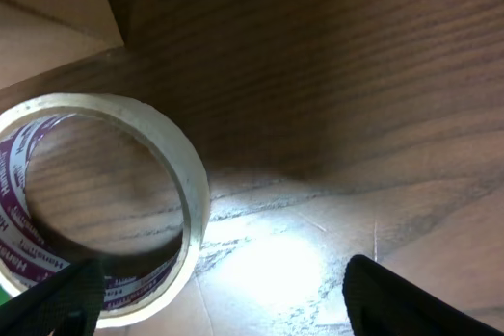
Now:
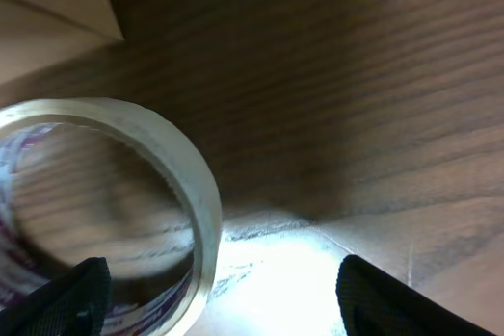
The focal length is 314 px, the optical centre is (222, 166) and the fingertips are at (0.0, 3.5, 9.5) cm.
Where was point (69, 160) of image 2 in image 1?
[78, 147]
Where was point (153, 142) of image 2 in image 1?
[150, 129]
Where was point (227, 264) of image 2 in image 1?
[215, 241]
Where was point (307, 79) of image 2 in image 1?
[286, 77]
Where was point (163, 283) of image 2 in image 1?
[158, 259]
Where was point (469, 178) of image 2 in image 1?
[424, 163]
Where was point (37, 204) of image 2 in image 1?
[47, 188]
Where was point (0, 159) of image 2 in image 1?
[17, 146]
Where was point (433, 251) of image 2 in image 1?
[394, 229]
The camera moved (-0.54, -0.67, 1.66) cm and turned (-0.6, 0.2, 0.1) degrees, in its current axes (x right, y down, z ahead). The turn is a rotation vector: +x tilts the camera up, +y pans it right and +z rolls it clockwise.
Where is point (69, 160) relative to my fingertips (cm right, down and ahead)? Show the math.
Same point in image 1: (78, 147)
Lens distortion: small
Without the rotation = (78, 147) rotated by (0.6, -0.2, -0.1) degrees = (77, 144)
Disparity in y = 144 - 160 = -16 px
Pixels from centre = 144 - 166 = -22 px
Depth = (focal length · move down - pixels from centre · move ahead) / disparity = (314 · (-0.67) - (-22) · 1.66) / (-16) = (-210.38 - (-36.52)) / (-16) = -173.86 / (-16) = 10.9 cm
Right of the camera = (x - centre x) · depth / focal length = (69 - 222) · 10.9 / 314 = -5.3 cm
Down from the camera = (y - centre y) · depth / focal length = (160 - 166) · 10.9 / 314 = -0.2 cm
Offset = (right, down, depth) - fingertips = (-5.3, -0.2, 10.9) - (0.0, 3.5, 9.5) = (-5.3, -3.7, 1.4) cm
Between the fingers? no
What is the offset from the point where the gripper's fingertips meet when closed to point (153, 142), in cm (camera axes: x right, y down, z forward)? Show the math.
Same point in image 1: (150, 129)
Lens distortion: small
Without the rotation = (150, 129) rotated by (0.6, -0.2, -0.1) degrees = (149, 126)
Disparity in y = 126 - 142 = -16 px
Pixels from centre = 126 - 166 = -40 px
Depth = (focal length · move down - pixels from centre · move ahead) / disparity = (314 · (-0.67) - (-40) · 1.66) / (-16) = (-210.38 - (-66.4)) / (-16) = -143.98 / (-16) = 9.0 cm
Right of the camera = (x - centre x) · depth / focal length = (153 - 222) · 9.0 / 314 = -2.0 cm
Down from the camera = (y - centre y) · depth / focal length = (142 - 166) · 9.0 / 314 = -0.7 cm
Offset = (right, down, depth) - fingertips = (-2.0, -0.7, 9.0) - (0.0, 3.5, 9.5) = (-2.0, -4.2, -0.5) cm
Between the fingers? no
